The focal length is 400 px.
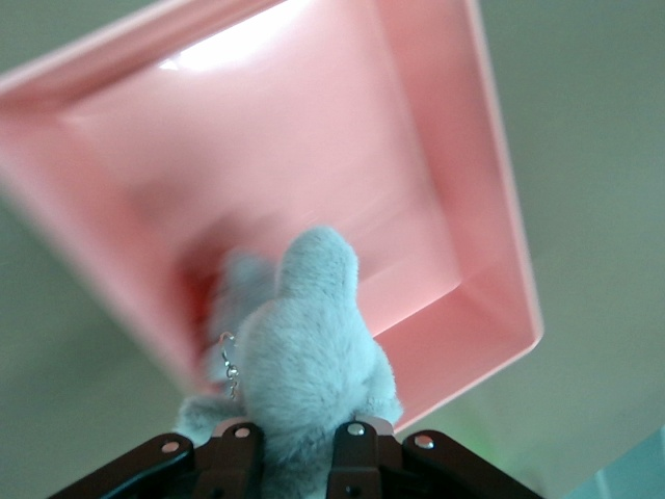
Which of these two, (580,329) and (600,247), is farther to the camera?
(580,329)

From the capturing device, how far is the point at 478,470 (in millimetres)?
97

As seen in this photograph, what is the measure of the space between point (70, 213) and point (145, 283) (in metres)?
0.06

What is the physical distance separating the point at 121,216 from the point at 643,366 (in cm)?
71.1

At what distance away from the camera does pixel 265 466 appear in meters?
0.12

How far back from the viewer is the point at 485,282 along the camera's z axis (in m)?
0.37

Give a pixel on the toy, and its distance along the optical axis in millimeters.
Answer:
[307, 353], 135 millimeters

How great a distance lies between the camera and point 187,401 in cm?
15.2

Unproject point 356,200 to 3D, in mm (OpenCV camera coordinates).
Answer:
(18, -43, 340)

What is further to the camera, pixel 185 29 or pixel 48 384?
pixel 48 384

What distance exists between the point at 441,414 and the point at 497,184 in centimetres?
33.0

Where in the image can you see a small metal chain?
(225,358)

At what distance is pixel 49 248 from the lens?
281 mm

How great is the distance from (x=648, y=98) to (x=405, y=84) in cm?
26.8

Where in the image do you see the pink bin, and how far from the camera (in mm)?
(498, 260), 326 mm

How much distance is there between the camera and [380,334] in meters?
0.41

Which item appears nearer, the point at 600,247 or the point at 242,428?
the point at 242,428

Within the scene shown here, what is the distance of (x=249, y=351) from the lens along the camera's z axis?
0.14m

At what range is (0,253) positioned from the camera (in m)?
0.27

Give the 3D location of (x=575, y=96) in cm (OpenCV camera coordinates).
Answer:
(21.9, -14.1, 36.3)
